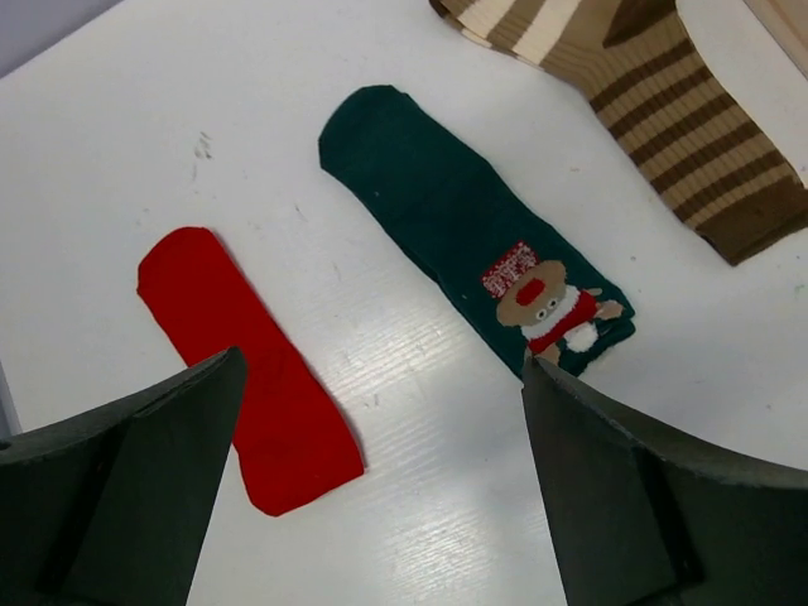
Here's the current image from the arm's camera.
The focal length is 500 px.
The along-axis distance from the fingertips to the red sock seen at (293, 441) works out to 6.9 centimeters.
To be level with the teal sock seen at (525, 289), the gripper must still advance 14.5 centimeters.
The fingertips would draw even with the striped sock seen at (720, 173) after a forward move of 19.7 centimeters.
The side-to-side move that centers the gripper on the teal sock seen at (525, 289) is 8.9 centimeters to the right.
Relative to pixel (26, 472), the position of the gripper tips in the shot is higher.
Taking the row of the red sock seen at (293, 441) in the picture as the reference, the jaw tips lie above it.
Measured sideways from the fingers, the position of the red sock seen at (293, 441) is 7.3 centimeters to the left.
